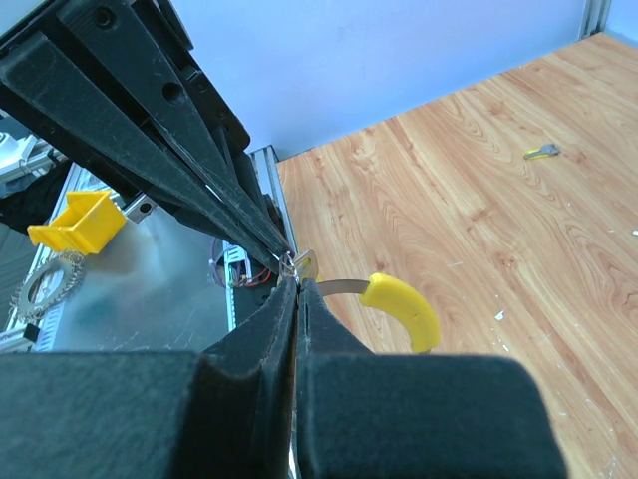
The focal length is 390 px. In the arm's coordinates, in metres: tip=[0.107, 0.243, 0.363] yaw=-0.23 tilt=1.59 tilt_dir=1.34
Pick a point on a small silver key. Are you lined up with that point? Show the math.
Small silver key: pixel (305, 261)
Spot straight below the gripper: (401, 469)
Offset right in the image: about -0.001 m
Offset up in the image: about 0.020 m
Image right, in the arm's axes = (cos(yaw), sin(yaw)) = (cos(-0.23), sin(-0.23)) = (0.974, -0.228)
Image up, in the arm's axes = (-sin(yaw), cos(yaw)) = (0.228, 0.974)
Move = offset right * image right + offset up * image up = -0.001 * (0.974, -0.228) + 0.020 * (0.228, 0.974) = (0.004, 0.020) m
New position = tip + move = (0.107, 0.243) + (0.004, 0.020) = (0.111, 0.263) m
Length of the move = sqrt(0.004^2 + 0.020^2) = 0.02040 m
Lined up (within 0.02 m)? 0.02040 >= 0.02, so no
